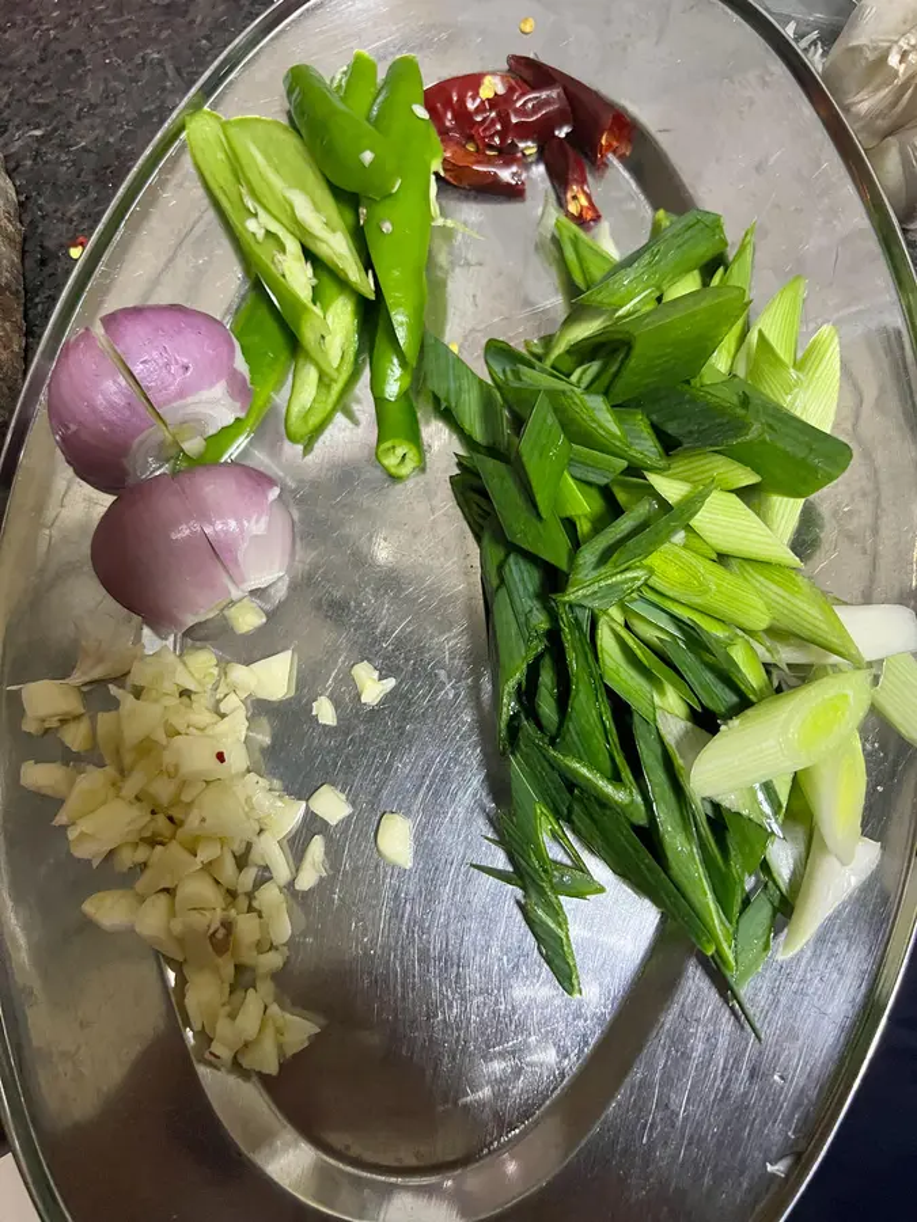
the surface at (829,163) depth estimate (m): 0.326
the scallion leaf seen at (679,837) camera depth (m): 0.278
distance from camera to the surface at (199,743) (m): 0.308
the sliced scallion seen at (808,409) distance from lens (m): 0.297
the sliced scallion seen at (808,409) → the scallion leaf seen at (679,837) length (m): 0.119
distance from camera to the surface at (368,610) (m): 0.330
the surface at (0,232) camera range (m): 0.349
